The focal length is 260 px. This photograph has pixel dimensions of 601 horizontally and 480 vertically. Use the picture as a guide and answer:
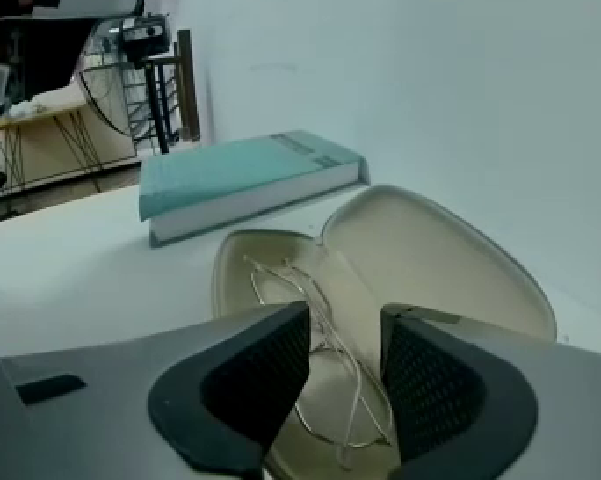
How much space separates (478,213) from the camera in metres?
0.191

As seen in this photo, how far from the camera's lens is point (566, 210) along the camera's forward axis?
127 mm

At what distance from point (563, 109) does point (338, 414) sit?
21.5 centimetres

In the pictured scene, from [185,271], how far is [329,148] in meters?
0.220

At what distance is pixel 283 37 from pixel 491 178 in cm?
39.9

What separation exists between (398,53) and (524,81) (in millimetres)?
125

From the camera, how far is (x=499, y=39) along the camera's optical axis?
0.116 meters

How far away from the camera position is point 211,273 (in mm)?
203

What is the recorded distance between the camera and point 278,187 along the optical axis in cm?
26.0

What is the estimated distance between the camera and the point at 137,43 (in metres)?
0.717

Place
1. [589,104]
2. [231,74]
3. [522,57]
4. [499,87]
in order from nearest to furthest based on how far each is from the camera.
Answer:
1. [589,104]
2. [522,57]
3. [499,87]
4. [231,74]

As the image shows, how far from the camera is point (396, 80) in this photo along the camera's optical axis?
0.212m

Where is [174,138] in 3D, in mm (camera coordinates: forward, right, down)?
(3097, -1621, -1199)

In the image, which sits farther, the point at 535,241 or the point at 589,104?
the point at 535,241

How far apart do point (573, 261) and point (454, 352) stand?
158mm

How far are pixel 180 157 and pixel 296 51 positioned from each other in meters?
0.237

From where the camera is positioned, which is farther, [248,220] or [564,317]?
[248,220]

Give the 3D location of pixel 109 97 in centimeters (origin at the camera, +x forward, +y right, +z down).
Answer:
(206.7, -186.7, -120.8)

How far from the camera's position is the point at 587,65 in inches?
3.05

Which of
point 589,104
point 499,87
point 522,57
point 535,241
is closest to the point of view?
point 589,104

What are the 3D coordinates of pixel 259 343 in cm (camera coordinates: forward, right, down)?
(8.9, -1.4, 3.4)

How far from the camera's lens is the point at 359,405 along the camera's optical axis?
0.120 m

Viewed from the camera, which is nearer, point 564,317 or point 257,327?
point 257,327
